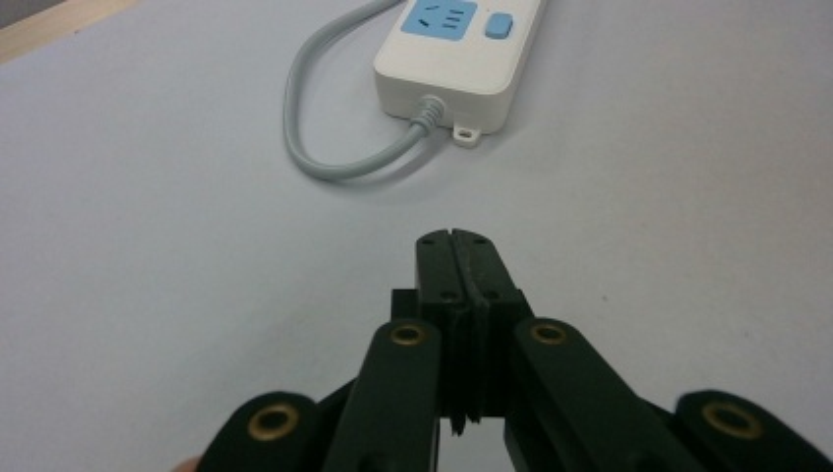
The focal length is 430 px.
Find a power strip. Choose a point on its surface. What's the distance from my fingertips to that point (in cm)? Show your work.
Where the fingertips would meet: pixel (452, 264), depth ≈ 11.4 cm
Power strip: pixel (454, 48), depth ≈ 21.5 cm
Ahead = object depth - fingertip depth = 21.5 - 11.4 = 10.1 cm
Right of the fingertips ≈ 1.0 cm
Down from the fingertips ≈ -10.3 cm
Straight-line distance = √(ahead² + right² + down²) = √(10.1² + 1.0² + (-10.3)²) = 14.5 cm
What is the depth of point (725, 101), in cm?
22.7
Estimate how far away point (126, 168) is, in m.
0.230
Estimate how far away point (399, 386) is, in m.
0.061
